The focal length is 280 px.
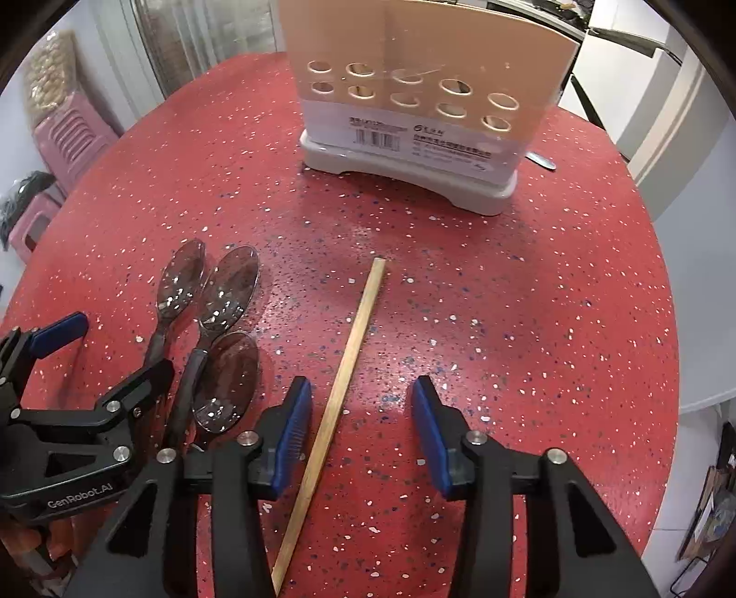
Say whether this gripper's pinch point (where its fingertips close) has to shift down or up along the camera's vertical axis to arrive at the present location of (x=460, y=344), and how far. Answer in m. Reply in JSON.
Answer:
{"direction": "up", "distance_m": 0.021}

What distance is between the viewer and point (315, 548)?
0.319 ft

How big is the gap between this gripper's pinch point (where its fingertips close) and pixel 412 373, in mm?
25

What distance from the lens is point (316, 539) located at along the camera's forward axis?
0.099 m

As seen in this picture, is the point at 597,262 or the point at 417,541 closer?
the point at 417,541

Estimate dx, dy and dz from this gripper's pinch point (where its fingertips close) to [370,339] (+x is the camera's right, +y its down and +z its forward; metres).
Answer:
(0.004, -0.025, 0.007)

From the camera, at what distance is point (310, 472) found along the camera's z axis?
0.360ft

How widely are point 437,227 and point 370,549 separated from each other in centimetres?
17.9

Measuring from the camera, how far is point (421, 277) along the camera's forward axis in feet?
0.491

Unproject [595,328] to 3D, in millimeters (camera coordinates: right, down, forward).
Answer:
(152, 9, 137)

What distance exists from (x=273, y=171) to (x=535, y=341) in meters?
0.209

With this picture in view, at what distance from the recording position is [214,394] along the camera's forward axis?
0.115 metres

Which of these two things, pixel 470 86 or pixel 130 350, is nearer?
pixel 470 86

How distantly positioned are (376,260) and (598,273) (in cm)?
16.8

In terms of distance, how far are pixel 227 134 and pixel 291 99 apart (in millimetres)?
86

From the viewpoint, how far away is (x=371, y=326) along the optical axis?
0.139 metres

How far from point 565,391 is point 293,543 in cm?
16.0

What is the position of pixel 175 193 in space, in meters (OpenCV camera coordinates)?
(-0.154, -0.101, 0.185)

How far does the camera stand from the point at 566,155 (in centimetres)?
21.2

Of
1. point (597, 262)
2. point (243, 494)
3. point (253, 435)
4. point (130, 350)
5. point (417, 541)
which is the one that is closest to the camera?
point (243, 494)

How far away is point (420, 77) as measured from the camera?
0.098 metres

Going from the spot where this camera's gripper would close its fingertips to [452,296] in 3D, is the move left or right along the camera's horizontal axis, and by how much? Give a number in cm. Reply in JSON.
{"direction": "right", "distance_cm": 4.8}

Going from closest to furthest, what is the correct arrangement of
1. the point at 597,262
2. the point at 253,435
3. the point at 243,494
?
the point at 243,494 → the point at 253,435 → the point at 597,262

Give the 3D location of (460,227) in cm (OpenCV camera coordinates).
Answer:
(6.3, -5.5, 16.4)

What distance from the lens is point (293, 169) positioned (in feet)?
0.612

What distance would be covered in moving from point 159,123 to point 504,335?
0.483m

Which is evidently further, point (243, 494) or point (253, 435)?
point (253, 435)
